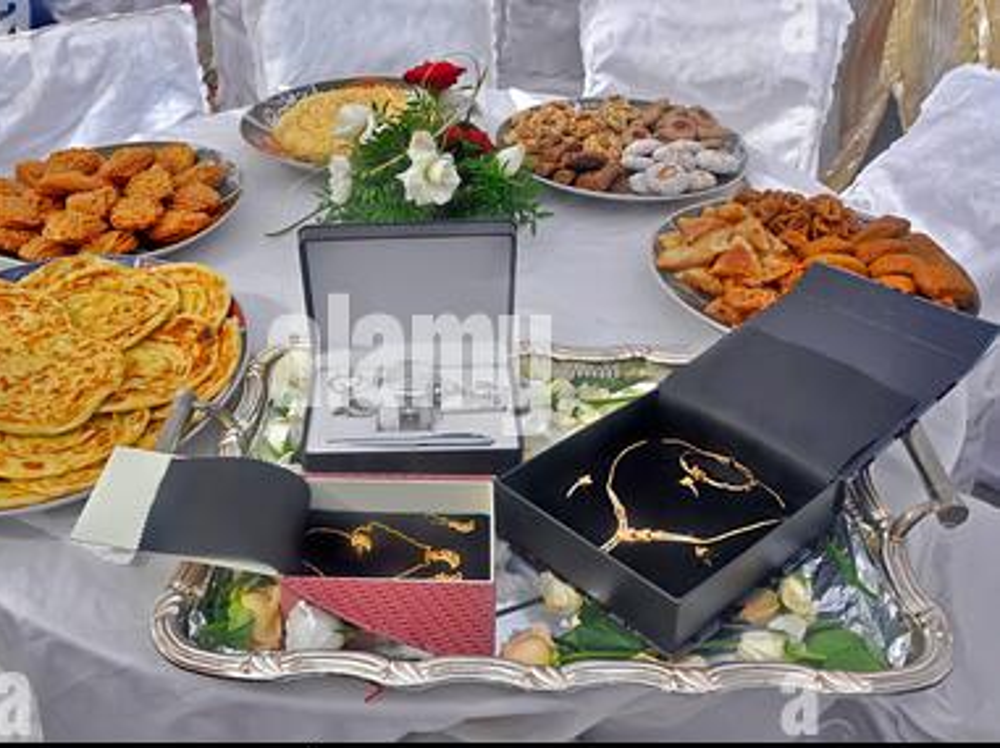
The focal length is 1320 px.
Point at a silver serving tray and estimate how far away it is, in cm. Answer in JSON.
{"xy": [578, 678], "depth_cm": 82.8}
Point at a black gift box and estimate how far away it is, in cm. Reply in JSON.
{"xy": [408, 347], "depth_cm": 106.4}
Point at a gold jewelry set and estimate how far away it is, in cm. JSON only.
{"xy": [694, 486], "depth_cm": 94.4}
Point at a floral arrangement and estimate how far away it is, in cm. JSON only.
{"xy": [426, 161], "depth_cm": 108.0}
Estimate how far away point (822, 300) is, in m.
1.012
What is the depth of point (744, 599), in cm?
86.9
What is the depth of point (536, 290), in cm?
119.5
